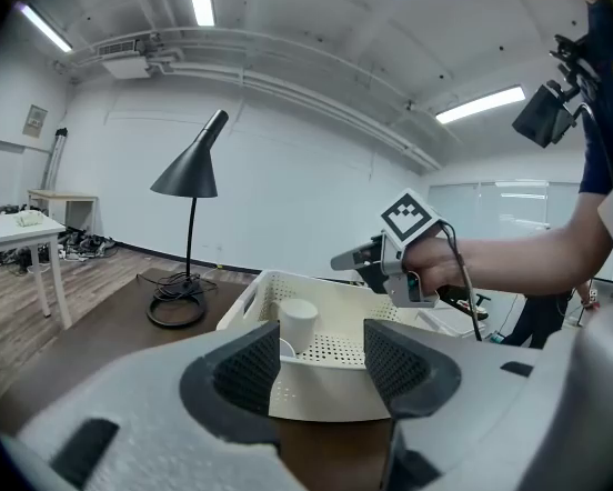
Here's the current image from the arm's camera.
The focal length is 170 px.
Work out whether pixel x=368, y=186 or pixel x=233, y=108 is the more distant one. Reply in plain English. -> That's pixel x=368, y=186.
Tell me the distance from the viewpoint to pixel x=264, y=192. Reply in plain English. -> Approximately 246 cm.
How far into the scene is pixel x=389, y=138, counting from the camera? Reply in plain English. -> 230 cm, roughly.
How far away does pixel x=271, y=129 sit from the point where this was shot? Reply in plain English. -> Estimated at 229 cm.
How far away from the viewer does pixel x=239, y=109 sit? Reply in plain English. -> Around 210 cm.
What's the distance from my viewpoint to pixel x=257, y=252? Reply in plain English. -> That's 261 cm.
